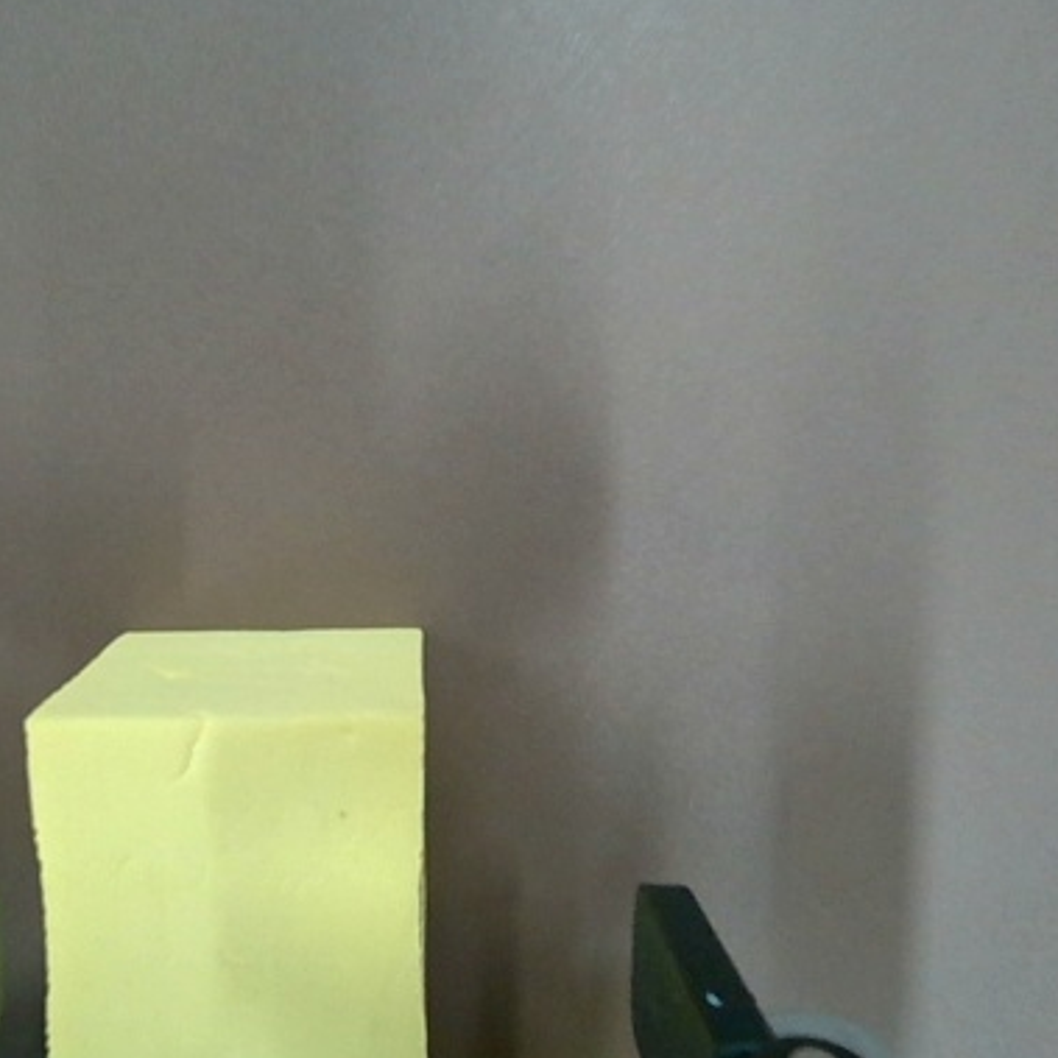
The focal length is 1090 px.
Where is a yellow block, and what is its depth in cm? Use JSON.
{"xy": [227, 777], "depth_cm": 16.1}
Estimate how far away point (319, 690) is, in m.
0.176
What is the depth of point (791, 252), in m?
0.211
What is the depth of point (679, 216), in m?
0.210
